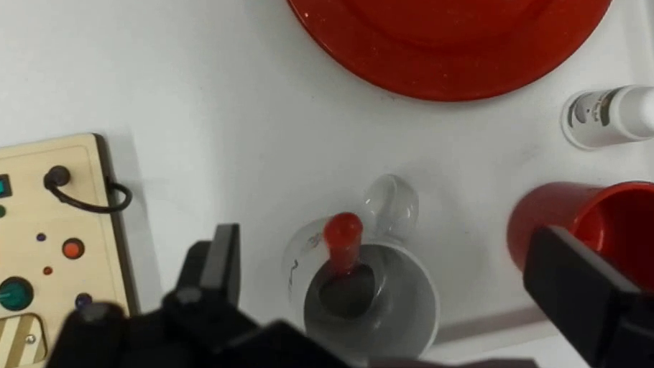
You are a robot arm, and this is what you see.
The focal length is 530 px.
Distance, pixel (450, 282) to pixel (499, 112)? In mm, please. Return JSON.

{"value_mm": 133}

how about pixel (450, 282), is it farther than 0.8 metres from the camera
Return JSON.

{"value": false}

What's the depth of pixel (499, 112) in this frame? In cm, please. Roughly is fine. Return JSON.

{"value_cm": 41}

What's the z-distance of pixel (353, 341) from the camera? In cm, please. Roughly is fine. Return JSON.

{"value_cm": 36}

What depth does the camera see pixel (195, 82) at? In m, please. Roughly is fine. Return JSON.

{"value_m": 0.37}

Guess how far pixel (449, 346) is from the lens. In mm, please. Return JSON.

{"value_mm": 403}

